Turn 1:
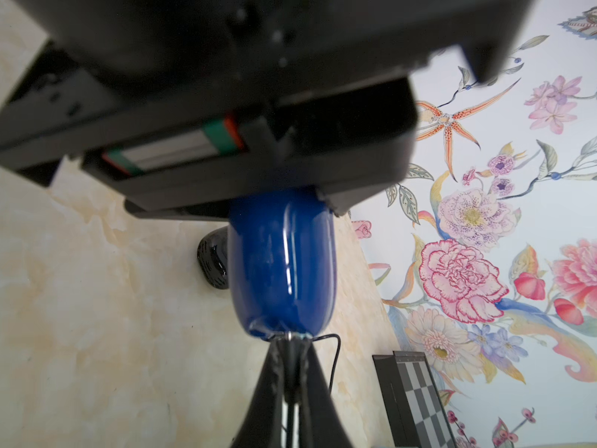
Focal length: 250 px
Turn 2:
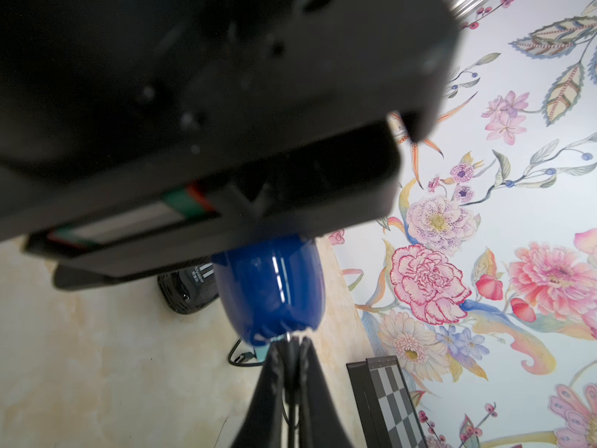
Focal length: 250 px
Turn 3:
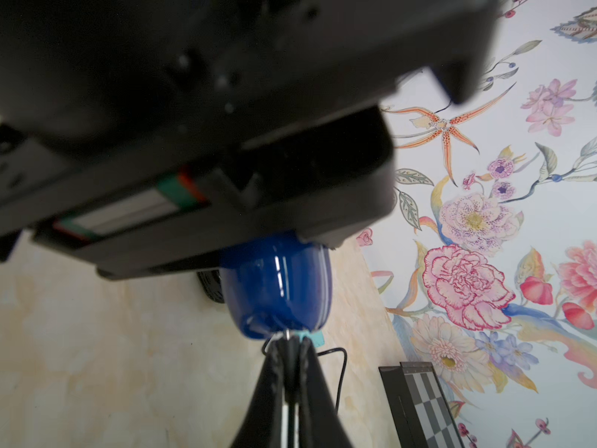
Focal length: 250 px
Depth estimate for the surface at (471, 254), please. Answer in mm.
515 millimetres.
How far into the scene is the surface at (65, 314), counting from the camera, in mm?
147 millimetres.
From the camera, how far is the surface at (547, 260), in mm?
455 millimetres.
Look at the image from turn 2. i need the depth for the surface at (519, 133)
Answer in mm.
486 millimetres.
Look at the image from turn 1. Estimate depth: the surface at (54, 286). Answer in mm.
150 millimetres.
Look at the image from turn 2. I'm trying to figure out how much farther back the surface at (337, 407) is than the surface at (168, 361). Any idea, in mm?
165 millimetres.
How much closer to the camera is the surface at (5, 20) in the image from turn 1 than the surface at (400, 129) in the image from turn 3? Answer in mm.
437 millimetres.
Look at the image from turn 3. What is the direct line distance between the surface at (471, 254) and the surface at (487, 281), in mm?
50 millimetres.
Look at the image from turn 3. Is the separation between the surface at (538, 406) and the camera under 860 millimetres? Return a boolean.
True
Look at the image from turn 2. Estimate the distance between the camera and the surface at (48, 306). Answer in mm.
156 millimetres.
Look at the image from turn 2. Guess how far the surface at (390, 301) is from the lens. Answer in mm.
573 millimetres.
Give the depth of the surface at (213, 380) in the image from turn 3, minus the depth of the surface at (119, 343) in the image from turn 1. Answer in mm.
36 millimetres.
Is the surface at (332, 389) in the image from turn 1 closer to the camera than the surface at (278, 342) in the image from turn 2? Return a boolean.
False
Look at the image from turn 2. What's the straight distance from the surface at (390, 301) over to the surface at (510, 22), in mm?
581 millimetres.
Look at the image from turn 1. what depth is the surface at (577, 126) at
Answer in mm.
443 millimetres.
